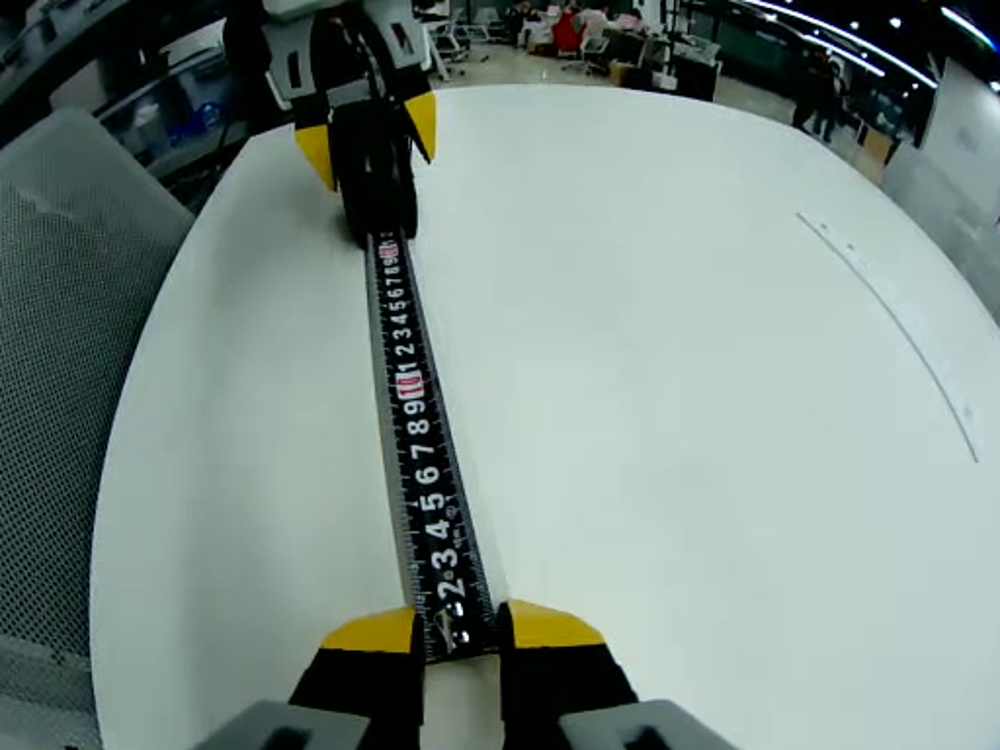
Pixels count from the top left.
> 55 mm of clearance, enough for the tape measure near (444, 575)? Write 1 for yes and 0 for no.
1
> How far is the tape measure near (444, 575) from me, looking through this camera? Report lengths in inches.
That's 4.9 in.
